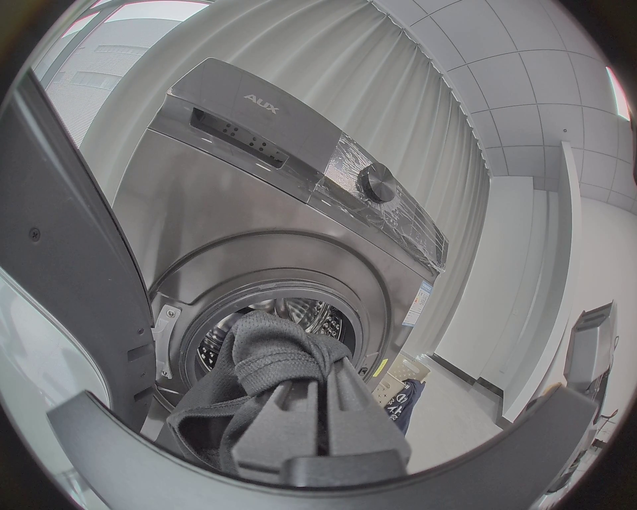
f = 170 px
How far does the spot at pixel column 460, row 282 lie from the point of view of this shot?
1712mm
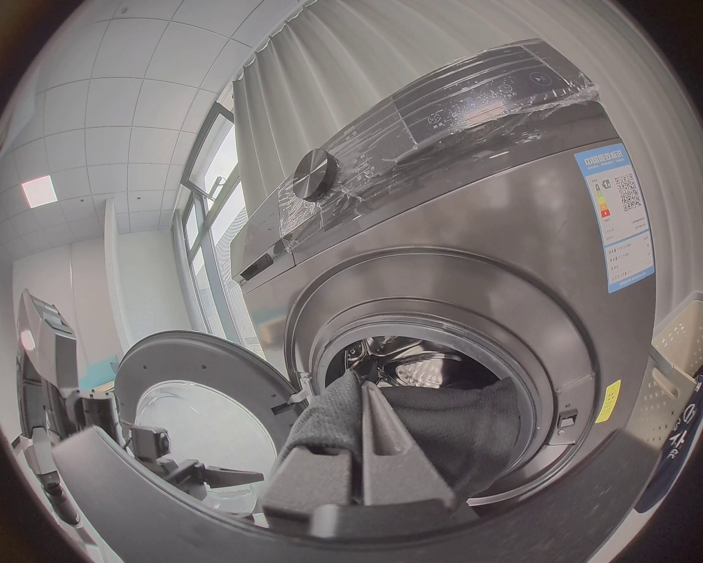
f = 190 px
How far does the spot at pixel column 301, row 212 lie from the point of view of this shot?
210mm
